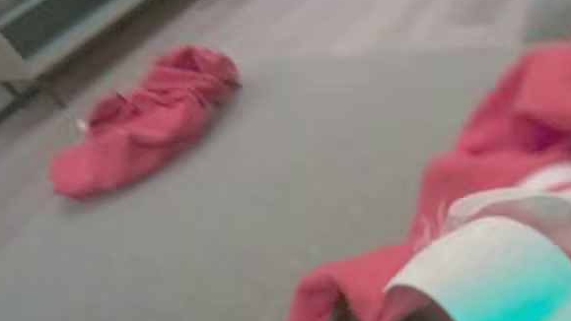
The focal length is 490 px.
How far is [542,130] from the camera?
18.8 cm

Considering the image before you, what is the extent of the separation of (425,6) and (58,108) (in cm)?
140.7

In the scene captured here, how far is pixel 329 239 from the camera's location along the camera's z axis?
0.297 meters

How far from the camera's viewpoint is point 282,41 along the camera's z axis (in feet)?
5.606

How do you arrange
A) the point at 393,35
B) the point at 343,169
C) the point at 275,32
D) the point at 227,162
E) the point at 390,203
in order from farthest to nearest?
the point at 275,32 → the point at 393,35 → the point at 227,162 → the point at 343,169 → the point at 390,203

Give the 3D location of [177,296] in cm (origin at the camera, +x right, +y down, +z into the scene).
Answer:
(-7.1, 9.0, 32.4)

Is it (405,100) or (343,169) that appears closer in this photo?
(343,169)

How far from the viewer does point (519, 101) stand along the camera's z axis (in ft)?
0.630

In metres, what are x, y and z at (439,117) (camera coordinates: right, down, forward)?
(0.110, -0.032, 0.350)

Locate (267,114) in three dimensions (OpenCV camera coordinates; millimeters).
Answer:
(-15, -40, 471)

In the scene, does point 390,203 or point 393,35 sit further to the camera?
point 393,35

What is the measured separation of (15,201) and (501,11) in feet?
4.811

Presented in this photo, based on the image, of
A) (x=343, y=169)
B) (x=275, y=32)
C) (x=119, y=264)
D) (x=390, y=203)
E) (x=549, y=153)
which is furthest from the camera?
(x=275, y=32)

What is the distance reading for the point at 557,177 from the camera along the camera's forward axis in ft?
0.532

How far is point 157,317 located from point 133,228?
0.371 ft

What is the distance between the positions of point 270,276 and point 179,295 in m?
0.068

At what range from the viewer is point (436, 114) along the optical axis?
1.159 feet

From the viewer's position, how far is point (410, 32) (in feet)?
4.552

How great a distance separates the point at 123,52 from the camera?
7.567 feet

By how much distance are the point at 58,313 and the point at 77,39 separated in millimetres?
1865

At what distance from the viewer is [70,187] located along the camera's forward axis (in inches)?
19.25

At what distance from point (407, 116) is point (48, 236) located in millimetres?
343

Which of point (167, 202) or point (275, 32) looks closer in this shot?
point (167, 202)
